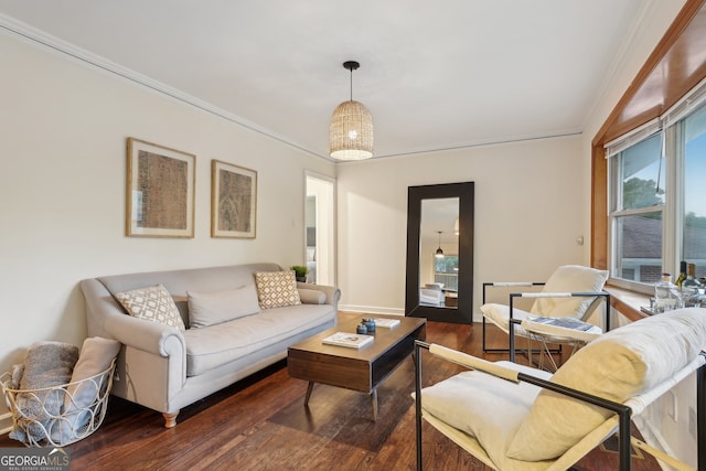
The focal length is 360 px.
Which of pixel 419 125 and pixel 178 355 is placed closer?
pixel 178 355

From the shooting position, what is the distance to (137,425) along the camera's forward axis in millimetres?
2170

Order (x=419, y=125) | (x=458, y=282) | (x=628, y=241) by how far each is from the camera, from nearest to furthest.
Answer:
(x=628, y=241) → (x=419, y=125) → (x=458, y=282)

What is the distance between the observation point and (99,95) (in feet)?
8.70

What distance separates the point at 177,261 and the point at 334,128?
1.87 m

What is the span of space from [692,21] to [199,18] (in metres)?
2.47

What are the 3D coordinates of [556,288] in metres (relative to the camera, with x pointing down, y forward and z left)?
(0.48, 3.28, -1.85)

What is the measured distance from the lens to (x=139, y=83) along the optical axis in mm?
2893

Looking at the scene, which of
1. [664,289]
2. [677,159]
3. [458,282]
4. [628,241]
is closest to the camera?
[664,289]

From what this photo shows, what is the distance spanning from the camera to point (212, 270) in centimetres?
340

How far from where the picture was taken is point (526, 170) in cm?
455

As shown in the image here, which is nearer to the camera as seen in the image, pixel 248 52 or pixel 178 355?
pixel 178 355

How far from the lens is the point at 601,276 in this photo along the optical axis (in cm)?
284

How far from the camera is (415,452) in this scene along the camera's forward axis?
1.90 metres

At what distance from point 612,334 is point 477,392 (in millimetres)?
606

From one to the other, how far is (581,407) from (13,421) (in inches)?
113

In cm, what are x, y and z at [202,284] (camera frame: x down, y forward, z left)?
(43, 321, 134)

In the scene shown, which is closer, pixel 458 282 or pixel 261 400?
pixel 261 400

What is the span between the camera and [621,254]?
10.7 ft

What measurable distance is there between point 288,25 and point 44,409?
2.55 m

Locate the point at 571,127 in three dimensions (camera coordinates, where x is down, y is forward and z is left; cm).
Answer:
(-124, 416, -252)

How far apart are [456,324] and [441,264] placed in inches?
32.4

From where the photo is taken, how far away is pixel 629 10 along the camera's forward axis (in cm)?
204
